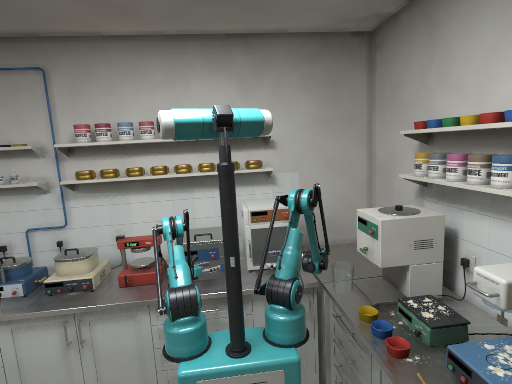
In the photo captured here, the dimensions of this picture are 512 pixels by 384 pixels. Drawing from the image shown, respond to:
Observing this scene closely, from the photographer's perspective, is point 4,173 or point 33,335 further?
point 4,173

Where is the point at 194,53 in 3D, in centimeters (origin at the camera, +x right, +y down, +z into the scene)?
(-42.5, -95.7, 215.5)

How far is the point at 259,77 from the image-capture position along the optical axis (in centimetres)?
223.0

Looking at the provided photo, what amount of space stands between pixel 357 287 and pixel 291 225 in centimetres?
76.8

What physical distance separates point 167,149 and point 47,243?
108.4 centimetres

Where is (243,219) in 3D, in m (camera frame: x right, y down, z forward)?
(-0.081, 0.178, 2.022)

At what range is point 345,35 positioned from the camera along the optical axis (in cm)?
226.0

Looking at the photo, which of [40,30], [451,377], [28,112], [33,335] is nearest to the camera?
[451,377]

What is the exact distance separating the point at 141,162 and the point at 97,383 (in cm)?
138.5

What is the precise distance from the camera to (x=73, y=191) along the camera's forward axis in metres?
2.19

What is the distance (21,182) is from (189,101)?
127.9 cm

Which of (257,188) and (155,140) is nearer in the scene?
(155,140)

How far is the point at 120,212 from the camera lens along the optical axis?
2.25 metres

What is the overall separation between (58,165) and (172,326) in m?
1.66

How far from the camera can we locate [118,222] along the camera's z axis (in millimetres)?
2259

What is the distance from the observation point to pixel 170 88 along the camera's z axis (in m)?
2.17

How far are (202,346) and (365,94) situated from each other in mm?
2054

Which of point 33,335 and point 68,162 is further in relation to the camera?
point 68,162

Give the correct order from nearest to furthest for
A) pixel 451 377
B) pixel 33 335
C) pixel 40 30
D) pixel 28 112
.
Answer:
pixel 451 377, pixel 33 335, pixel 40 30, pixel 28 112

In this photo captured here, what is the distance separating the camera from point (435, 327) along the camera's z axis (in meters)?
1.19

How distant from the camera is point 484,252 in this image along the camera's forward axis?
1421 mm

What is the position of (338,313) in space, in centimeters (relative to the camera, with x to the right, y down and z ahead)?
(45.7, 67.3, 172.9)

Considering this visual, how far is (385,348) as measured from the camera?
1.23 meters
